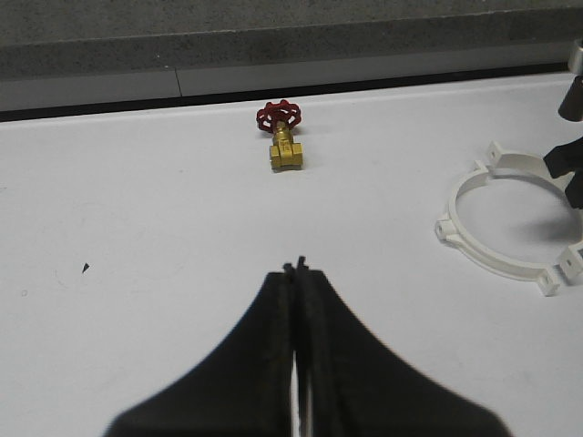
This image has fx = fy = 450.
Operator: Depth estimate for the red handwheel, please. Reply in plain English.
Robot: It's about 49.5 centimetres away.
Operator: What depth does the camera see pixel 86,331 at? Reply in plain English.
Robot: Depth: 36.2 centimetres.
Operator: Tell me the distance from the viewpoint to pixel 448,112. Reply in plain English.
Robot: Pixel 448,112 sits about 54.9 centimetres away.
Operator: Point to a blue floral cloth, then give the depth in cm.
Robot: I don't see any blue floral cloth in this image.
